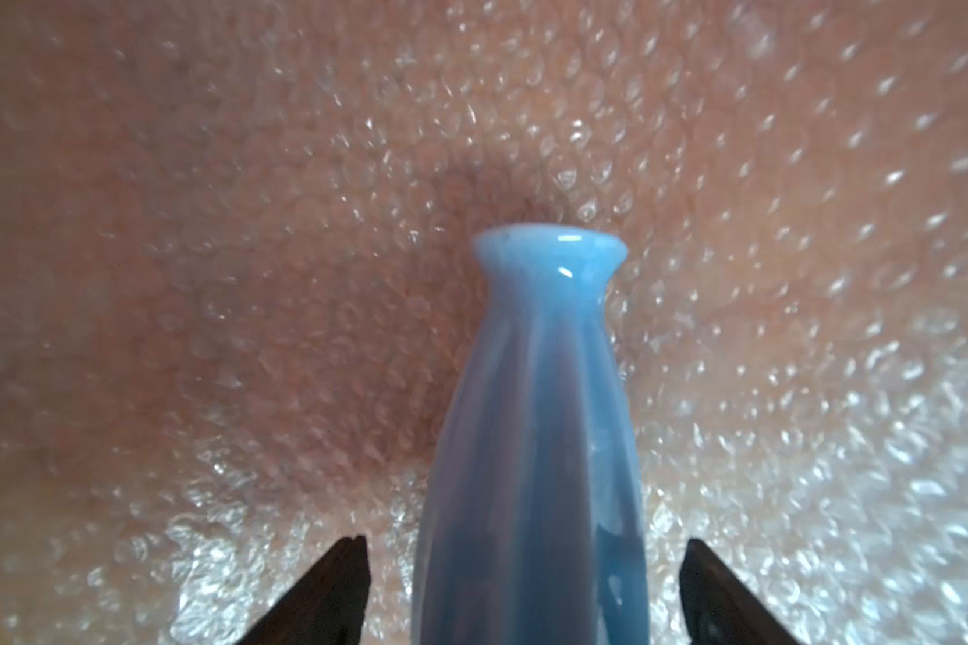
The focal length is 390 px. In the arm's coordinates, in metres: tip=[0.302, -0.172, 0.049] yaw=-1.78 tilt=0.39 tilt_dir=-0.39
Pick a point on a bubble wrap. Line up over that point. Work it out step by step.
Bubble wrap: pixel (238, 175)
Going straight down, the gripper lands at: (518, 495)
Error right in the image ≈ -0.079 m
Error up in the image ≈ 0.093 m
Image right, in the arm's axes = (cos(yaw), sin(yaw)) = (cos(-1.78), sin(-1.78)) = (-0.208, -0.978)
Image up, in the arm's axes = (-sin(yaw), cos(yaw)) = (0.978, -0.208)
Move = error right × image right + error up × image up = -0.079 × (-0.208, -0.978) + 0.093 × (0.978, -0.208) = (0.107, 0.058) m
Goal = tip + move = (0.302, -0.172) + (0.107, 0.058) = (0.409, -0.114) m
Length of the move = √(0.107² + 0.058²) = 0.122 m
Lined up already (within 0.02 m)? 0.122 ≥ 0.02, so no
